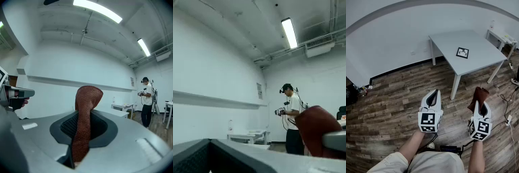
Along the viewing direction, how far away is the spot at pixel (259,53) in m?
3.68 m.
distance from the spot at pixel (241,52) to the spot at pixel (259,53) in m?
0.72 m.
distance from camera to the spot at pixel (262,61) in m?
4.15 m.
Please give distance of the spot at pixel (262,61) from the spot at pixel (235,118). (Unit: m)
2.46 m.
camera to the spot at pixel (295,60) distance pls
(Unit: m)
4.23 m.
I need to know which is nearer the camera, the spot at pixel (283,59) or the spot at pixel (241,52).
The spot at pixel (241,52).
